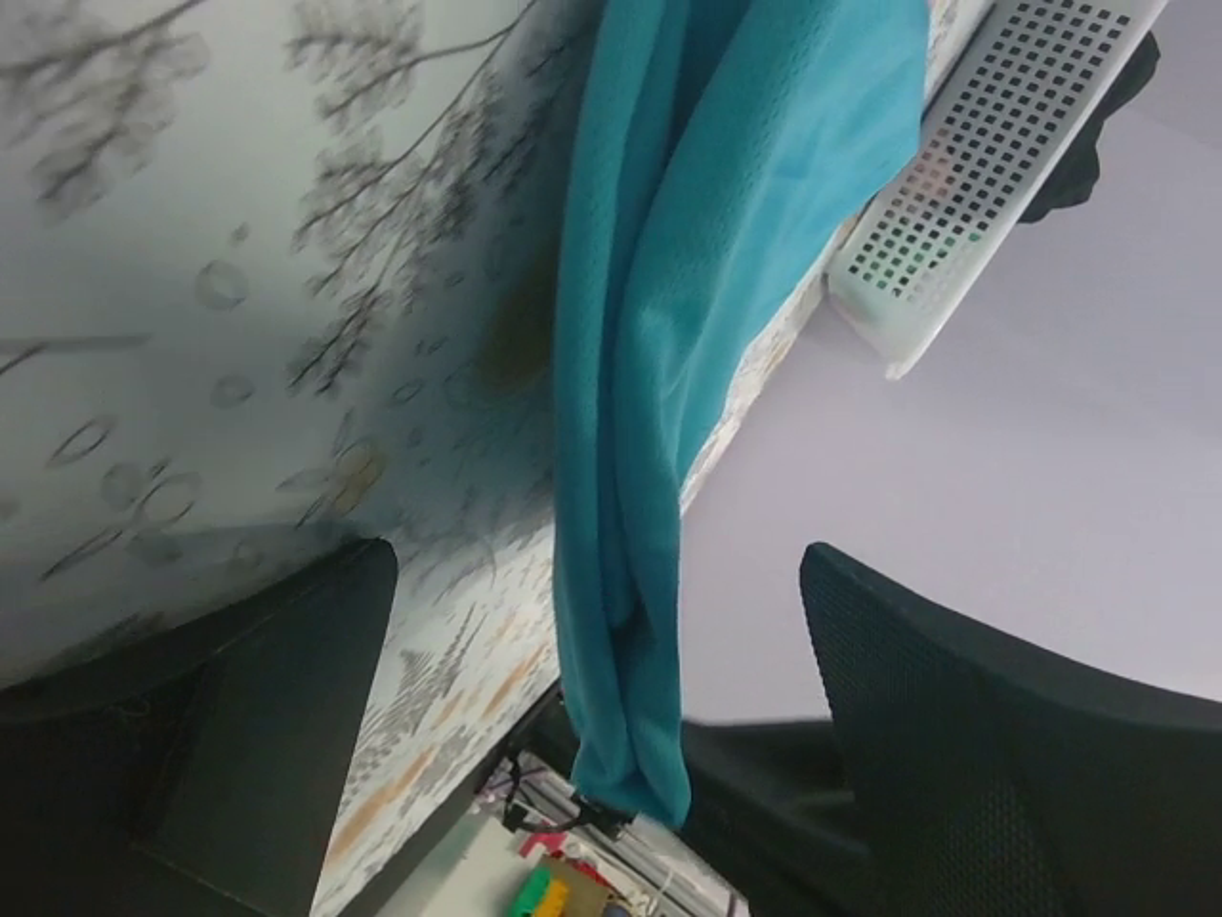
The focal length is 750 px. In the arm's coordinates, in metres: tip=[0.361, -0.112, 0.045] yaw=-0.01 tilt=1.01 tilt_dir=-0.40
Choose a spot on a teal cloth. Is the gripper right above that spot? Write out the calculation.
Teal cloth: at (745, 123)
Where the gripper would land: (441, 456)
Offset right in the picture ~ 0.055 m
Offset up in the picture ~ 0.061 m
Picture right, in the arm's axes = (cos(yaw), sin(yaw)) = (cos(-0.01), sin(-0.01)) = (1.000, -0.010)
Picture up, in the arm's axes = (-sin(yaw), cos(yaw)) = (0.010, 1.000)
Move = offset right * picture right + offset up * picture up = 0.055 * (1.000, -0.010) + 0.061 * (0.010, 1.000) = (0.056, 0.060) m
Target = tip + move = (0.361, -0.112) + (0.056, 0.060) = (0.417, -0.052) m
Length of the move = sqrt(0.056**2 + 0.060**2) = 0.082 m
Lined up (within 0.02 m)? 0.082 >= 0.02, so no
